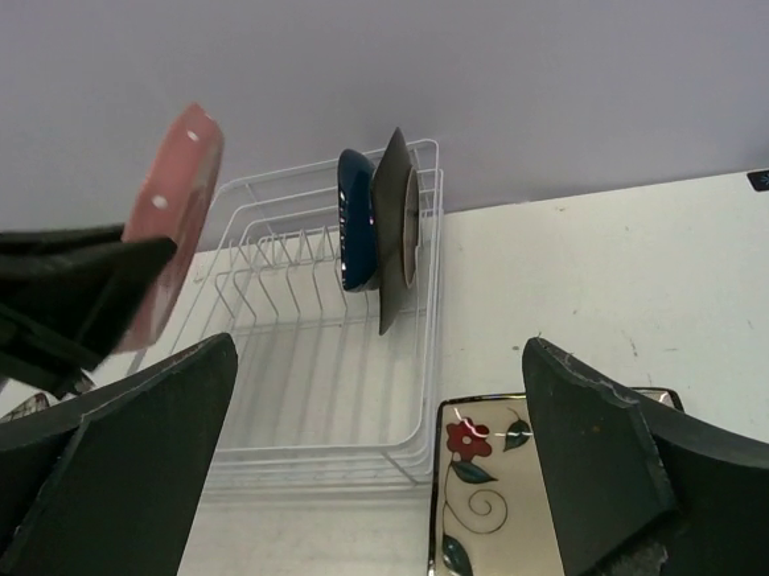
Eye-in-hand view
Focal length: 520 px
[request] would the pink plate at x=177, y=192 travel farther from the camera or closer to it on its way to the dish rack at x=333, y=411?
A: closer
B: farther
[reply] B: farther
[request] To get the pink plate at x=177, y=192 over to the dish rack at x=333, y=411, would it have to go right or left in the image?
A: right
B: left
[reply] A: right
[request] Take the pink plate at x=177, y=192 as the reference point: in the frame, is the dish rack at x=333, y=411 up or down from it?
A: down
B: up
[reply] A: down
